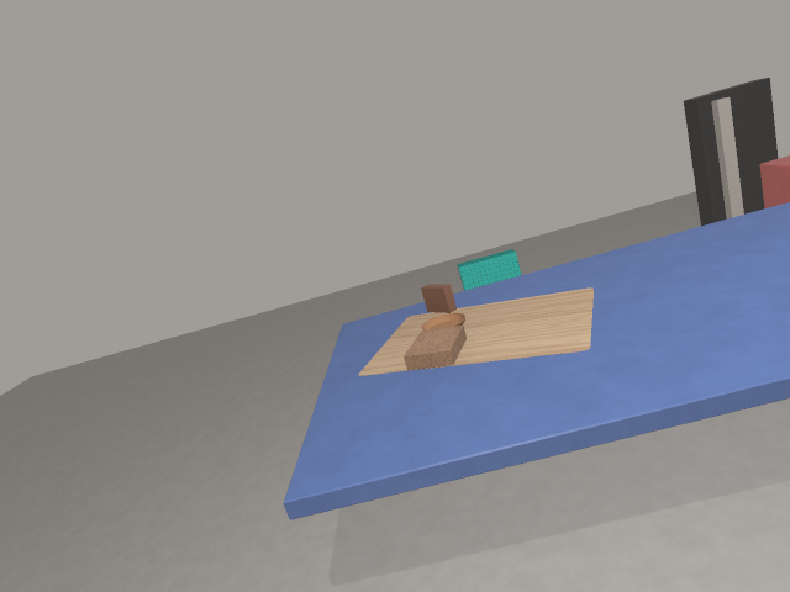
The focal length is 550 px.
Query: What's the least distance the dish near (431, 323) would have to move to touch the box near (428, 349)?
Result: Roughly 2.5 centimetres.
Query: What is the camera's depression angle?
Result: Roughly 15 degrees.
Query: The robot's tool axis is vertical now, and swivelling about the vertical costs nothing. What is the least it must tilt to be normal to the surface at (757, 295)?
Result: Roughly 0 degrees.
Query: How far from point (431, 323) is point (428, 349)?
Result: Roughly 20.5 centimetres.
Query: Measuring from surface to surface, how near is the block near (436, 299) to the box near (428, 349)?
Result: Roughly 17.1 centimetres.
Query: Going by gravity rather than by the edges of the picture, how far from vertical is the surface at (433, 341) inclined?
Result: Roughly 90 degrees.
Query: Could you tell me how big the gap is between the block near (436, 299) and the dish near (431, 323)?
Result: Roughly 5.1 centimetres.
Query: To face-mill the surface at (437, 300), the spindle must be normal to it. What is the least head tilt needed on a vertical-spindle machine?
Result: Roughly 90 degrees.
